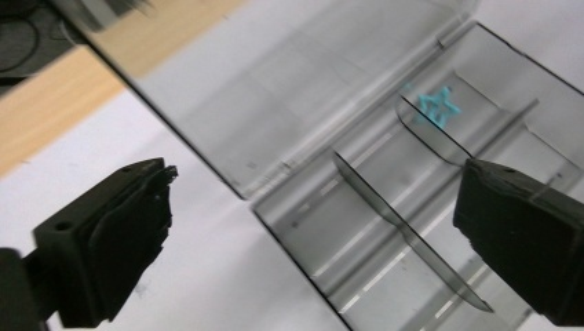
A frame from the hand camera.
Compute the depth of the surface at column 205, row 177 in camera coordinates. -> 21.5 centimeters
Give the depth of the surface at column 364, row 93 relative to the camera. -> 22.7 centimeters
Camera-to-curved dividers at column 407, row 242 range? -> 18.8 centimeters
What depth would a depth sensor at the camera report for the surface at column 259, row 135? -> 22.3 centimeters
